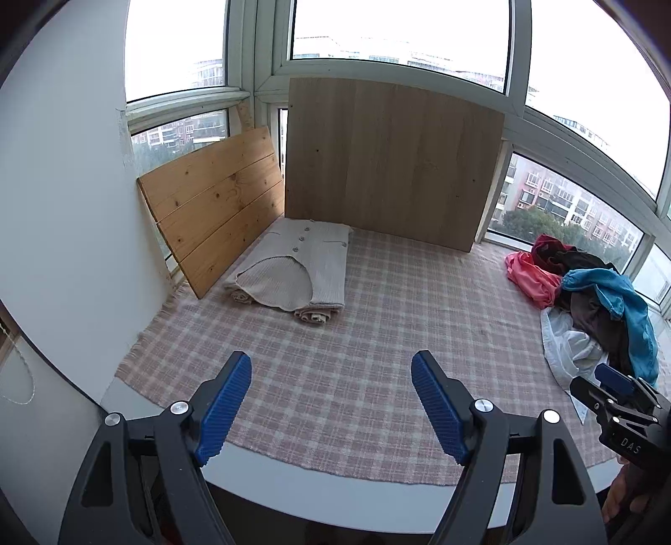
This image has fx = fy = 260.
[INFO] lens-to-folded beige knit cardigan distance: 52 centimetres
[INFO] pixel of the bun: not visible
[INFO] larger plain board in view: yep
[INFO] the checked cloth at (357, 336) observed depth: 47 centimetres
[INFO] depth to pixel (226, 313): 49 centimetres
